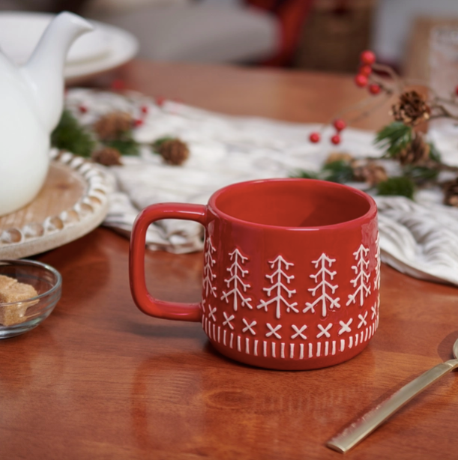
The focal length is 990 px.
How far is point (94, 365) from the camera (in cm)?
54.1
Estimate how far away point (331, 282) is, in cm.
51.4
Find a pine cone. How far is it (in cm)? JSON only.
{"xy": [113, 125], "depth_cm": 88.0}
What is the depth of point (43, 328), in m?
0.576
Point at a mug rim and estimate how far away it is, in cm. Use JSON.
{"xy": [306, 228], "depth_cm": 50.6}
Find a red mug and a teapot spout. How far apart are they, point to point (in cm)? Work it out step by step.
Red mug: pixel (277, 271), depth ~ 51.2 cm
Teapot spout: pixel (52, 65), depth ~ 68.1 cm
Difference across the image ~ 19.9 cm
Depth difference = 68.1 - 51.2 = 16.9 cm
Distance = sqrt(difference across the image**2 + depth difference**2) = sqrt(19.9**2 + 16.9**2) = 26.1 cm
